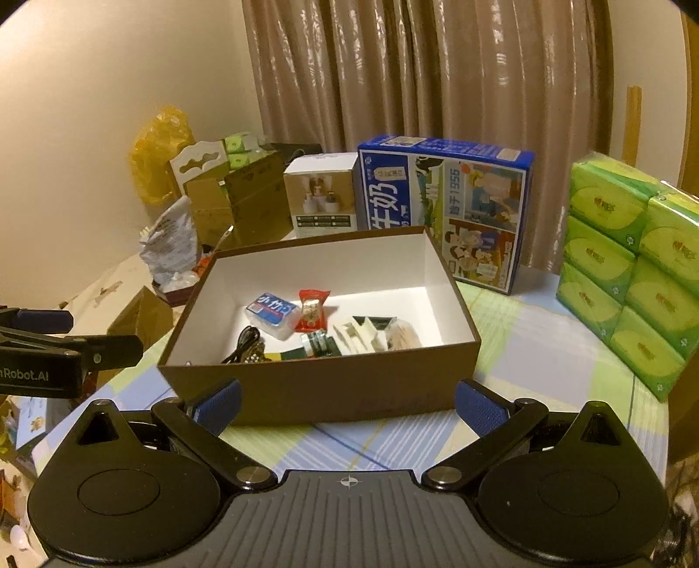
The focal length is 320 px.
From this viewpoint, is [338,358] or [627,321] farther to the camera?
[627,321]

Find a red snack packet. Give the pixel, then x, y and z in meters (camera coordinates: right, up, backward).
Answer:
[313, 311], at (-0.053, -0.014, -0.492)

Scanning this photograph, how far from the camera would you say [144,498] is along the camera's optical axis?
0.140ft

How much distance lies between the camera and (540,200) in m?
1.144

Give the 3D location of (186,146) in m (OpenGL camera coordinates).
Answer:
(-0.778, 0.749, -1.304)

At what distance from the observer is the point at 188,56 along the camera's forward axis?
4.140 ft

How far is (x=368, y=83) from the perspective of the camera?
127.7cm

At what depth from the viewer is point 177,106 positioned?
1.363m

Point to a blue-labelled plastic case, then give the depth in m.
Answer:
(272, 313), 0.494 m

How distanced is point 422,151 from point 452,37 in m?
1.026

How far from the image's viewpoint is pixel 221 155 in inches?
57.10

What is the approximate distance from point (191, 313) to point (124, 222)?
4.802ft

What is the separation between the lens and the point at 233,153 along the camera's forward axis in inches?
54.06

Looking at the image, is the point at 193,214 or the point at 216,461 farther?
the point at 193,214

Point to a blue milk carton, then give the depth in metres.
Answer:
(446, 210), 0.483 metres

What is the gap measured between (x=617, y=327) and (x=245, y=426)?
533 millimetres

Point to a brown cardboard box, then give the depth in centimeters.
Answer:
(332, 389), 32.6 centimeters

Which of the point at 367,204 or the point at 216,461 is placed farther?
the point at 367,204

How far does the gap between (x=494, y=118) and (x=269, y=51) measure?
1325 millimetres

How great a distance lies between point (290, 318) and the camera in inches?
19.36

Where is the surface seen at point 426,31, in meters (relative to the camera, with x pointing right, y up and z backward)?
(0.324, 1.117, -0.972)
